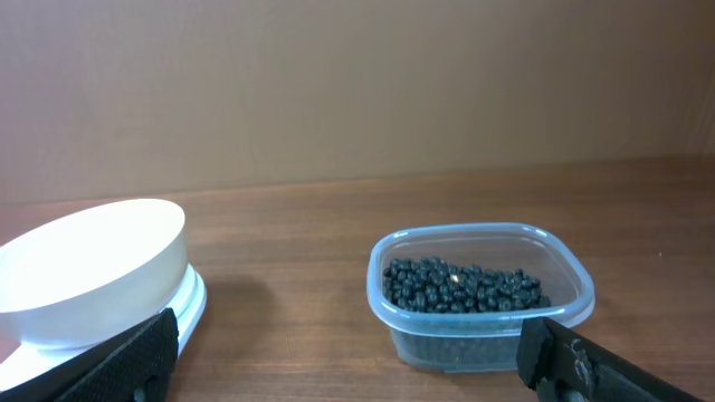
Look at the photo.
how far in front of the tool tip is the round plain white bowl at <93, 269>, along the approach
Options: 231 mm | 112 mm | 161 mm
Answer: 231 mm
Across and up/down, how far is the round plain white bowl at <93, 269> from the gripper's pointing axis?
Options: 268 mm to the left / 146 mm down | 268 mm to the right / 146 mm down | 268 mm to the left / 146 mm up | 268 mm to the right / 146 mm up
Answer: 268 mm to the left / 146 mm down
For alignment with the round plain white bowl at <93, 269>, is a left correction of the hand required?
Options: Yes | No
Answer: Yes
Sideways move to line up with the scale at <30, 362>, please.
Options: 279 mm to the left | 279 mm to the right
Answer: 279 mm to the left
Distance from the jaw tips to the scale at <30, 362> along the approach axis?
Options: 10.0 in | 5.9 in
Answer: 5.9 in
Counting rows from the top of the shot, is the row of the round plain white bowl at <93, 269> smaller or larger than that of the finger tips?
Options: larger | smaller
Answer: smaller
